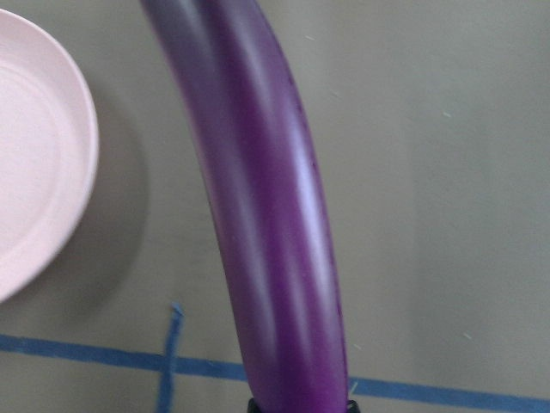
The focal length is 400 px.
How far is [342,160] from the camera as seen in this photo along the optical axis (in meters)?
0.291

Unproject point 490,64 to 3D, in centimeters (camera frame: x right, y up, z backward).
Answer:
(16.9, 11.4, -31.4)

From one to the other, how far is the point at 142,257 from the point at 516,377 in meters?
0.258

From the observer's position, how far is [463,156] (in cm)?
29.3

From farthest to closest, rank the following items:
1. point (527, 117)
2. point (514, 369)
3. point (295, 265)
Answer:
1. point (527, 117)
2. point (514, 369)
3. point (295, 265)

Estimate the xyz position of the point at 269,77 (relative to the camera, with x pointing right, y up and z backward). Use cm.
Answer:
(-0.2, 3.4, -10.3)

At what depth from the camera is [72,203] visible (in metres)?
0.267

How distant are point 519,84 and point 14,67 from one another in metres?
0.388

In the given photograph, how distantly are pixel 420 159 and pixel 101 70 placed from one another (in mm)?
251

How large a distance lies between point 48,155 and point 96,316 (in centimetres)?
12.0

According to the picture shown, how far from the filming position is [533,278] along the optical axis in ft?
0.894

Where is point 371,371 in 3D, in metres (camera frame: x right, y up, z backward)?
(0.062, -0.104, -0.257)

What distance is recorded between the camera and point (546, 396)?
0.833 feet

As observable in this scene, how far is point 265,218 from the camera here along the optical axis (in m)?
0.102

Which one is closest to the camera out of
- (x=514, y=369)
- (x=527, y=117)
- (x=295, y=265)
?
(x=295, y=265)

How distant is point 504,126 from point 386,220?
4.69 inches

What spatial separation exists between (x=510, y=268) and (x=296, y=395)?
0.749 ft

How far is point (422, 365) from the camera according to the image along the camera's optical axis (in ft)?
0.848

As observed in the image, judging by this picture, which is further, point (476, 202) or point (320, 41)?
point (320, 41)

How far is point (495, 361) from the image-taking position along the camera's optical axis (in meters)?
0.259

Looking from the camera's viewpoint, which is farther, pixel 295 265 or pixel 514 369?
pixel 514 369

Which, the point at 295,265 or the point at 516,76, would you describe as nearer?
the point at 295,265

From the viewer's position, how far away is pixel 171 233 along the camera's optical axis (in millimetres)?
275
